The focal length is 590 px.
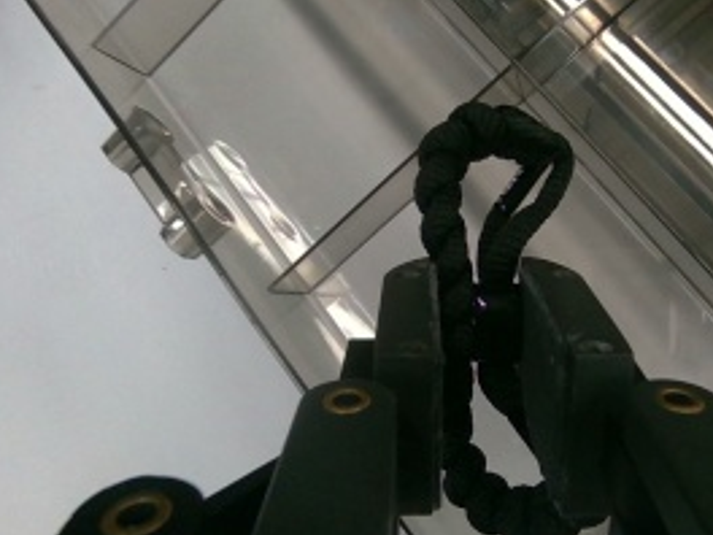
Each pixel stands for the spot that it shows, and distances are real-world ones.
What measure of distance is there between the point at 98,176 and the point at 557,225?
0.567 feet

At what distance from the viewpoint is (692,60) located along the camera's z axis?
0.571ft

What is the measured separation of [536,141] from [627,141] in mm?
109

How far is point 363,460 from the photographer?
0.204 ft

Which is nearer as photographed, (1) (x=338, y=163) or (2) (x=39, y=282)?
(1) (x=338, y=163)

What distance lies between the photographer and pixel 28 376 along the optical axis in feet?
0.784

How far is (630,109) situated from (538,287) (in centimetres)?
12.0

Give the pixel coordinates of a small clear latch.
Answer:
[176, 204]

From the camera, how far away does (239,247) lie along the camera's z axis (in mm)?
127

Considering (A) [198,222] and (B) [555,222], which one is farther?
(B) [555,222]

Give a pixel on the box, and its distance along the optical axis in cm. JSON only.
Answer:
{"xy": [306, 131], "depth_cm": 21.3}

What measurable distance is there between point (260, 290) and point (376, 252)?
8.5cm

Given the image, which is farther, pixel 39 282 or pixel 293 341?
pixel 39 282

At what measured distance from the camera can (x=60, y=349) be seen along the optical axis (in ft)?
0.774

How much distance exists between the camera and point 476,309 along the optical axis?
0.308 feet

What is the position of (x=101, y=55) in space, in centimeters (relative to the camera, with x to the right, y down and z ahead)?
(-5.7, -4.8, 14.2)

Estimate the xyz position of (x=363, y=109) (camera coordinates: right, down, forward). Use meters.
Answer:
(0.003, -0.055, 0.207)

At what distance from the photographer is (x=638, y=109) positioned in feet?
0.580

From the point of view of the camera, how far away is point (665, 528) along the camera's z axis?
5.9cm
